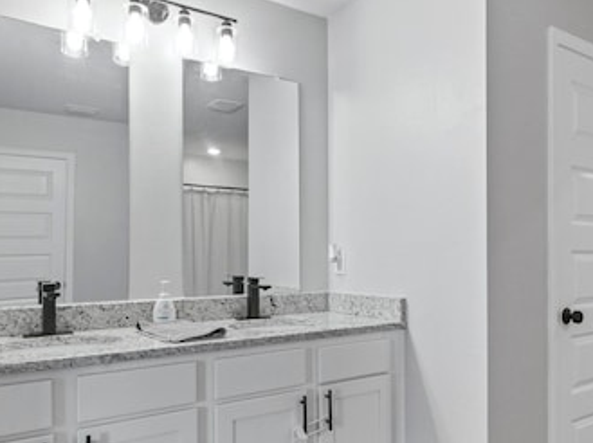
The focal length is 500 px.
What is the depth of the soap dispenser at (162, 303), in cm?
201.8
